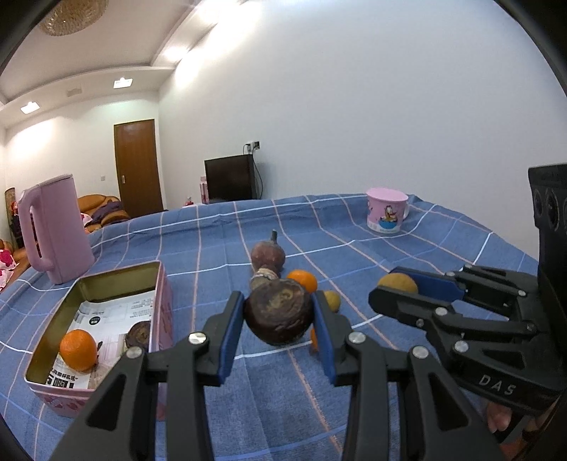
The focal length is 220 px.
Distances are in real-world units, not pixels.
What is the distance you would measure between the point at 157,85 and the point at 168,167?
1838mm

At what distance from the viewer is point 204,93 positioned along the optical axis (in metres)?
2.037

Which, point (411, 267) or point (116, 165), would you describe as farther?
point (116, 165)

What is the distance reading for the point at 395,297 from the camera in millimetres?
111

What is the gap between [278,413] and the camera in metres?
0.119

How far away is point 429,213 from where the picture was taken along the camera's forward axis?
0.423 meters

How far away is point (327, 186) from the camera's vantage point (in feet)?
4.416

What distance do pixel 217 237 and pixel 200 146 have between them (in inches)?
96.95

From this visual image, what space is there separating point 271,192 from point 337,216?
4.293 feet

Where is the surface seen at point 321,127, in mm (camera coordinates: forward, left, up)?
(1217, -281, 727)

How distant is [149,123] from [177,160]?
1.456 metres

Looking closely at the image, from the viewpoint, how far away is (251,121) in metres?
1.654

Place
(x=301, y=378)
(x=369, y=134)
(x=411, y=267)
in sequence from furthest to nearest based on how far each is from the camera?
1. (x=369, y=134)
2. (x=411, y=267)
3. (x=301, y=378)

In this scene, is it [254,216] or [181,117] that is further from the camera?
[181,117]

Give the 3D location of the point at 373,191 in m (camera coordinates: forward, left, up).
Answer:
(0.464, -0.226, 0.120)

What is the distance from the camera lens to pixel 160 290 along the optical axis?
20.7 centimetres

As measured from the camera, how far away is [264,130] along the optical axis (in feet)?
5.191

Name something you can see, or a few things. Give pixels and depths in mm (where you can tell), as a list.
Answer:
- small yellow fruit (332, 301)
- pink tin box (161, 308): 188 mm
- dark purple wrinkled fruit (278, 315): 102 mm
